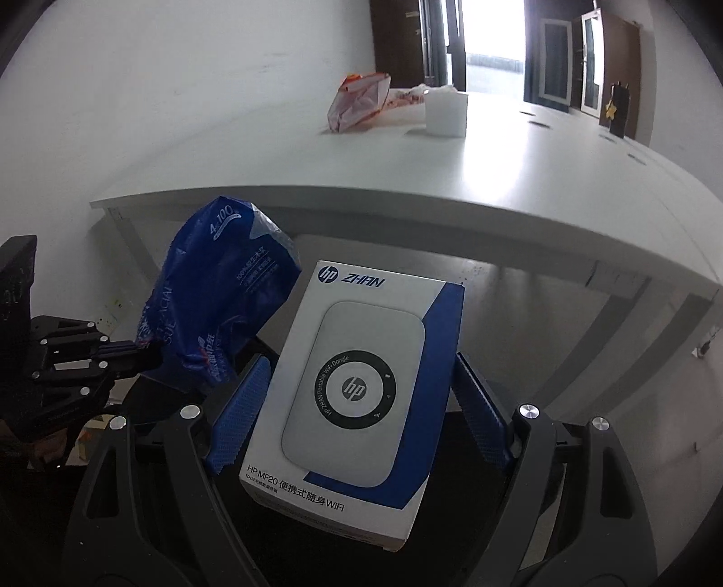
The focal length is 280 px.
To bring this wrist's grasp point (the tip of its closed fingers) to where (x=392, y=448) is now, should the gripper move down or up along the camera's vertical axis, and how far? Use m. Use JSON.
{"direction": "down", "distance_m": 0.020}

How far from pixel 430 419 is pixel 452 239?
146 millimetres

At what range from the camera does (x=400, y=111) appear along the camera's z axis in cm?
40.6

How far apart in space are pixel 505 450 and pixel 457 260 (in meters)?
1.216

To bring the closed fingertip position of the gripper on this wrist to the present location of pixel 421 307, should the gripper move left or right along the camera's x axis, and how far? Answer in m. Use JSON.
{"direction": "right", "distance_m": 0.024}

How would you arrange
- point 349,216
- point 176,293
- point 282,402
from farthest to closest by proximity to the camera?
point 349,216 > point 176,293 > point 282,402

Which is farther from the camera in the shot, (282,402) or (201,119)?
(201,119)

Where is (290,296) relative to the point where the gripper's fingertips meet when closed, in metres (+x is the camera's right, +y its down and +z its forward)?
(-0.288, 0.004, 1.003)

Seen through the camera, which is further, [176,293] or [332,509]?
[176,293]

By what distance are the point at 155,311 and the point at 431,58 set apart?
3100 millimetres

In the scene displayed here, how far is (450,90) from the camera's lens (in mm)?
282

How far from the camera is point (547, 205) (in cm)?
17.1

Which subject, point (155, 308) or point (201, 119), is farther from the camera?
point (201, 119)

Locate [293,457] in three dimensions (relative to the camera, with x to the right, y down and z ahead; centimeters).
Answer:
(-2.5, 6.4, 8.9)

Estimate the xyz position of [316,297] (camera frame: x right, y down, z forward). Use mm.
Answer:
(-19, 5, 120)

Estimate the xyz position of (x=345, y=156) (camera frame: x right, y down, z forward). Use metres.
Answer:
(-0.015, -0.134, 0.264)

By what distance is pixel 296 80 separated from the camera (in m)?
1.186

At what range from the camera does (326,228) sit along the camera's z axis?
0.781 feet

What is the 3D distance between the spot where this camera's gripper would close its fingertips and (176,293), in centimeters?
12.4

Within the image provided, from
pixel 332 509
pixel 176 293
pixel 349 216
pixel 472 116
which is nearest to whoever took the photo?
pixel 332 509

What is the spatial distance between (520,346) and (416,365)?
94.0 cm

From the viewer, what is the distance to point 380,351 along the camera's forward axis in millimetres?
103

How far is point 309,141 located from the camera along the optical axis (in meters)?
0.337

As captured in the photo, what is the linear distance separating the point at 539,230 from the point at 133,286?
3.344ft

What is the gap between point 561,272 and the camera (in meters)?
0.178

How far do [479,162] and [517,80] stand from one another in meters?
3.560

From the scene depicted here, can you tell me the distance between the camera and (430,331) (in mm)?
104
